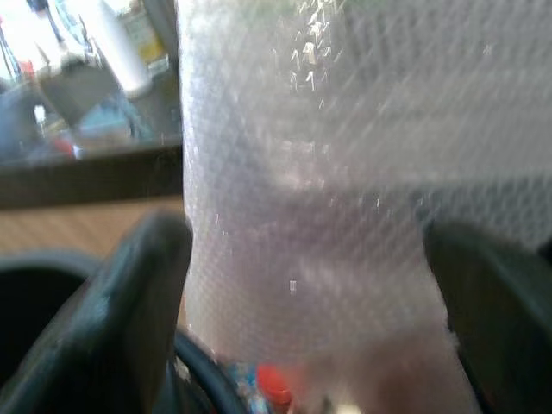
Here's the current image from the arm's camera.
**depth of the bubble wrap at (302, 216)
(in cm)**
15.4 centimetres.

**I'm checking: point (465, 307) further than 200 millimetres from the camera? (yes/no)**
No.

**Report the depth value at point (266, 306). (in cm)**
18.5 centimetres.

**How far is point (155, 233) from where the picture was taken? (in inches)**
3.1 inches.

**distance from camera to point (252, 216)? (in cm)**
16.5 centimetres.

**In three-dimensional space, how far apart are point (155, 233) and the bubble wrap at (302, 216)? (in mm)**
84 millimetres.

